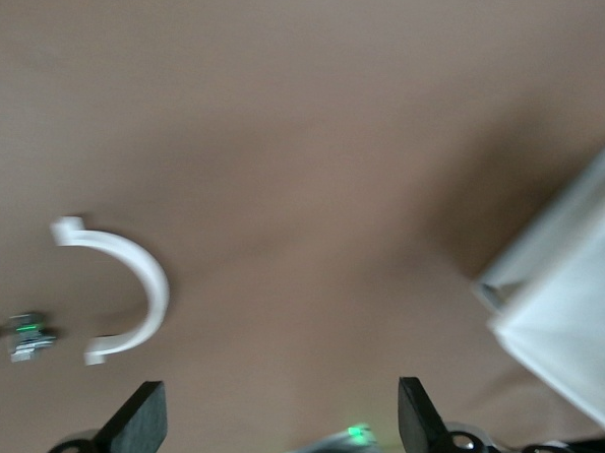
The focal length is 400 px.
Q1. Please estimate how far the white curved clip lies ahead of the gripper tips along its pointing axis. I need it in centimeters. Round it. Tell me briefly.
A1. Estimated 27 cm.

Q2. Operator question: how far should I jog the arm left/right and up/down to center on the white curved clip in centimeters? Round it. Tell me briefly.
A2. Needs 25 cm left and 4 cm up to point at the white curved clip.

